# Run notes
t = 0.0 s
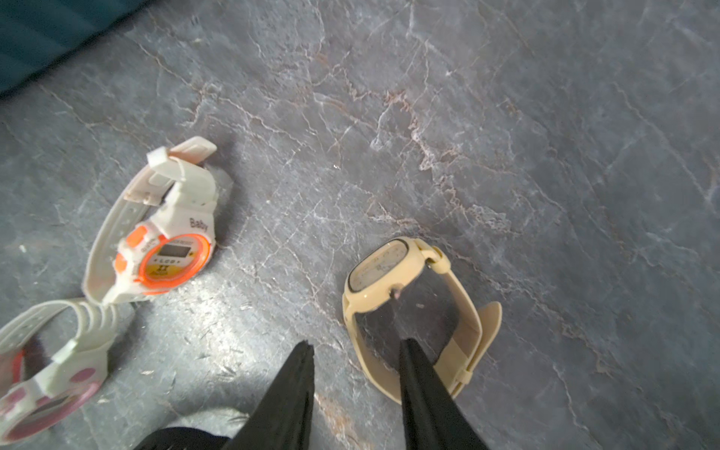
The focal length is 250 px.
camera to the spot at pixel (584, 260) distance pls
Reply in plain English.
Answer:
Depth: 12.3 cm.
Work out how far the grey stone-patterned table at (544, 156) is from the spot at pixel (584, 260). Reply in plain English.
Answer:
Close to 5.2 cm.
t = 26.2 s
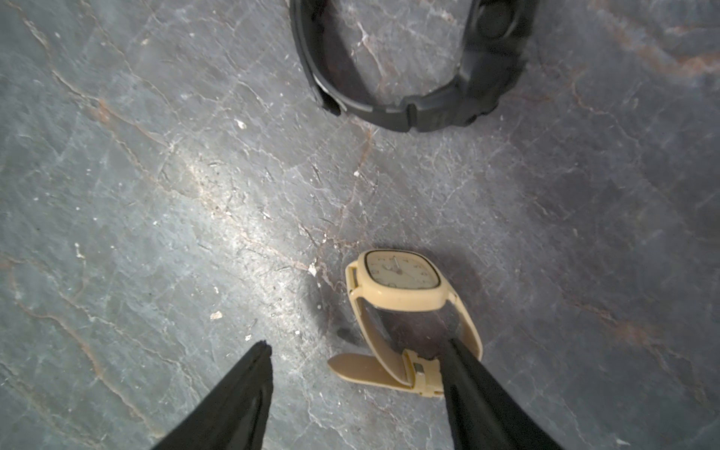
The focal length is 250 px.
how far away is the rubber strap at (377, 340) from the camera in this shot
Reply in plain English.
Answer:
That's 10.8 cm.
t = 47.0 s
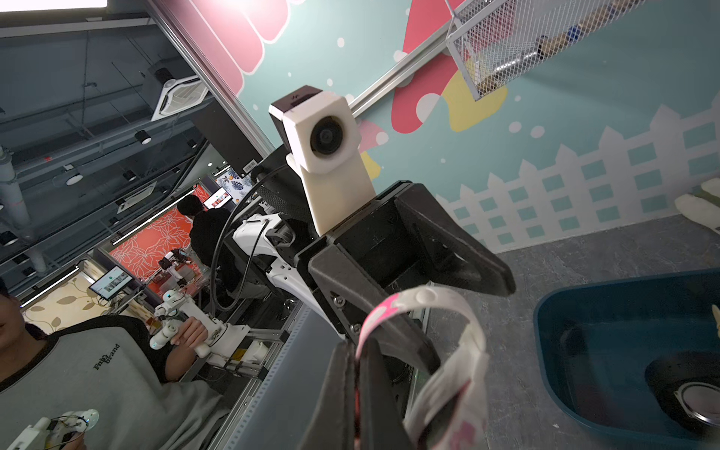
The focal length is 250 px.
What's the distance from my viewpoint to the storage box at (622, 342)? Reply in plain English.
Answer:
It's 32.3 cm away.
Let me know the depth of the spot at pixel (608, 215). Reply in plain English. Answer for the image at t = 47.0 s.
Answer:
Around 48.4 cm.
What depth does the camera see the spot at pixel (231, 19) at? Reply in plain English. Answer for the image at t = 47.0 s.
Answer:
56.2 cm, roughly.
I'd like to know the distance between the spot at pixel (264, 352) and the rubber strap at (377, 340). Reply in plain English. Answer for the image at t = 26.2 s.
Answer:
4.6 cm
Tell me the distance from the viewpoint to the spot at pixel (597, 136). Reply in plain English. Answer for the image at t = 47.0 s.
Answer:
The depth is 42.4 cm.
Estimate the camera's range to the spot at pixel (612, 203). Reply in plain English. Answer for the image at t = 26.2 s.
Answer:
I'd estimate 11.4 cm.
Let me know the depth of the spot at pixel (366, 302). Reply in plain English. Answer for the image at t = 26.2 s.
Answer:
About 12.4 cm from the camera.
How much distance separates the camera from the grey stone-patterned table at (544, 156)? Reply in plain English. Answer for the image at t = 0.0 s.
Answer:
Around 12.2 cm.
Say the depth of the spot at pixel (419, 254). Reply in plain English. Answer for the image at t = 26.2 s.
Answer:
Roughly 12.0 cm.
